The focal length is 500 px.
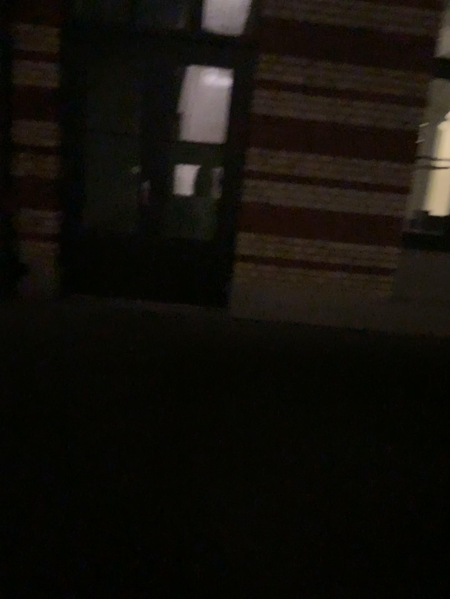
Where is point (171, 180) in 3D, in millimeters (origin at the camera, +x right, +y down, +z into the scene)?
(-508, -1081, 4809)

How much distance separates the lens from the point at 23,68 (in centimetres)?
428

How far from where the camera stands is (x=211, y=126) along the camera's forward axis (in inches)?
185

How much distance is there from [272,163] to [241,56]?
983mm

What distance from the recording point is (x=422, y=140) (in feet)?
14.9

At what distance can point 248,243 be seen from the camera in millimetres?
4742

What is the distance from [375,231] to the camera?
4734mm

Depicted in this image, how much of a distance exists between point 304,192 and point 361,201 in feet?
1.75

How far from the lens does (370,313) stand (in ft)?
16.1

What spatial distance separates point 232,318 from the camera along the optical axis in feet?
15.9

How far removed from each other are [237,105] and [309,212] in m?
1.19

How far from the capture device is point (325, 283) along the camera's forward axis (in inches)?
191

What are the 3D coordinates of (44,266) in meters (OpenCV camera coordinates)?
(-1.70, -0.25, 4.74)

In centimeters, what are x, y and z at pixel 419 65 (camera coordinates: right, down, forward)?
(171, -199, 438)

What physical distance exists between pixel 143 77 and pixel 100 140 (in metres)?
0.69

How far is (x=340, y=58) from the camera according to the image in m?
4.35
